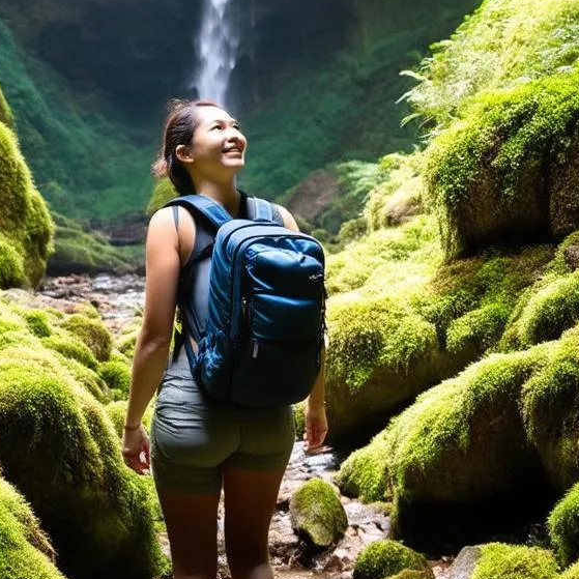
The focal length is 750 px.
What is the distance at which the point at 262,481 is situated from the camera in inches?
102

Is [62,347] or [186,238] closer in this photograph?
[186,238]

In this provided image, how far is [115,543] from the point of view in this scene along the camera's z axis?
3.26 meters

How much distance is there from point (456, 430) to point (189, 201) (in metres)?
2.01

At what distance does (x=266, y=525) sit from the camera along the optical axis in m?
2.68

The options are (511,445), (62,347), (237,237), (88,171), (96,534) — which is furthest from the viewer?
(88,171)

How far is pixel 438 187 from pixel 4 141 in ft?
14.4

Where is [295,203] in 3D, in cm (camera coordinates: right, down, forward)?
(15, -242, 2113)

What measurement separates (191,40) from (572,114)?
25.0m

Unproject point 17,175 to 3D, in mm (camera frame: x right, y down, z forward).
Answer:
(-2740, -1142, 7284)

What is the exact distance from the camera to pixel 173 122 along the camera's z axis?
2.77m

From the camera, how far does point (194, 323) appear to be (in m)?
2.48

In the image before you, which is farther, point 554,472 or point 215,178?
point 554,472

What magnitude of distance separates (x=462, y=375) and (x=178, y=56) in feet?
85.0

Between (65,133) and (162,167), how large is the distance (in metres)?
24.6

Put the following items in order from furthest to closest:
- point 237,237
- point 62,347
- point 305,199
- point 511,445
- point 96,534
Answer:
1. point 305,199
2. point 62,347
3. point 511,445
4. point 96,534
5. point 237,237

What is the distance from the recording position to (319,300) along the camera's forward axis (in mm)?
2375

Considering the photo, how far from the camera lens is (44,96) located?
25.8m

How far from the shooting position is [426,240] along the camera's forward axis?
7156mm

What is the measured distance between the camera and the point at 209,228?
2517mm

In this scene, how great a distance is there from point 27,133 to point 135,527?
76.8ft

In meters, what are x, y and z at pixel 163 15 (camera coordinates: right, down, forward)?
(-4.67, -10.22, 27.00)
